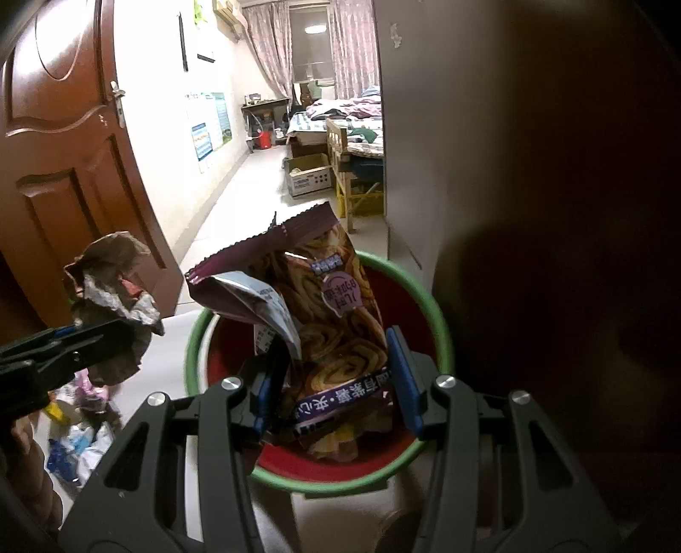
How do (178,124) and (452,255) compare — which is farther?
(178,124)

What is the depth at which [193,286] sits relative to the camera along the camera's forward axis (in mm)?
101

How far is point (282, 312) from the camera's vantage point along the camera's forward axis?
0.101 m

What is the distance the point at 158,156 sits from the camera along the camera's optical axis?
3.608ft

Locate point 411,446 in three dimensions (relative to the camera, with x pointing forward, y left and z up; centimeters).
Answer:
(16.4, -5.9, -14.0)

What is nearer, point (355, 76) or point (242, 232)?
point (242, 232)

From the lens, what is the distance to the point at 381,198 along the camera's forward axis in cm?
135.1

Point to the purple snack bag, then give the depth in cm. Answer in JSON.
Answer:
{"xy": [323, 314], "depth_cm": 11.9}

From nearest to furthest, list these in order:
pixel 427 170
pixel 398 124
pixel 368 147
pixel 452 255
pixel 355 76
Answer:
pixel 452 255 → pixel 427 170 → pixel 398 124 → pixel 368 147 → pixel 355 76

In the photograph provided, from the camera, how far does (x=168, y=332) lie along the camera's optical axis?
320 millimetres

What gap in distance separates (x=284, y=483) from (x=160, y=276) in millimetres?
1033

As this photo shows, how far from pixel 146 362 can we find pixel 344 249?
33.6cm

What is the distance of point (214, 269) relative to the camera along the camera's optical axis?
0.108 metres

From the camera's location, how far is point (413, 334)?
0.249 meters

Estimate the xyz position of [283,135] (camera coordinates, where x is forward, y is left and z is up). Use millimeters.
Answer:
(3345, 760, 1884)

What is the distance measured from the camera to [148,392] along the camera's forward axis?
24.0 centimetres

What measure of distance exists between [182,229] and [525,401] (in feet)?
5.482

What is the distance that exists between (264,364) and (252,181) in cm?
240.9
